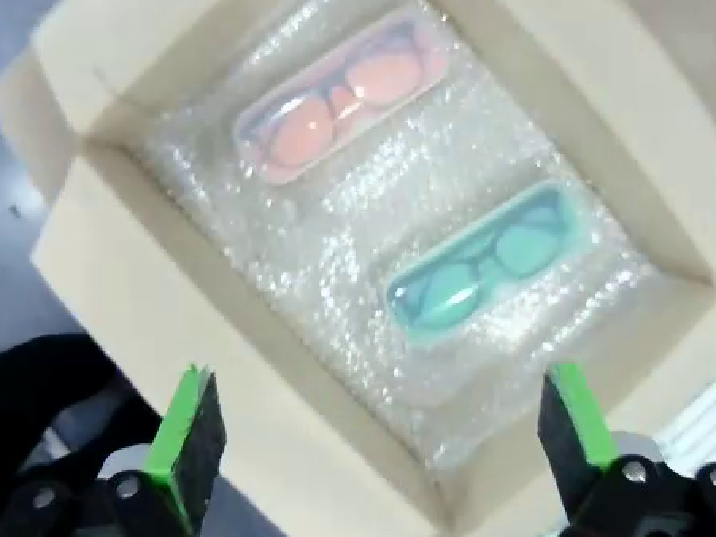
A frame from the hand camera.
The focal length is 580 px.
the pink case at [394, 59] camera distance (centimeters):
42
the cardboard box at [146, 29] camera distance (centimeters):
33
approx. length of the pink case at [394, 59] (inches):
7
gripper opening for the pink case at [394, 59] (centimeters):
6
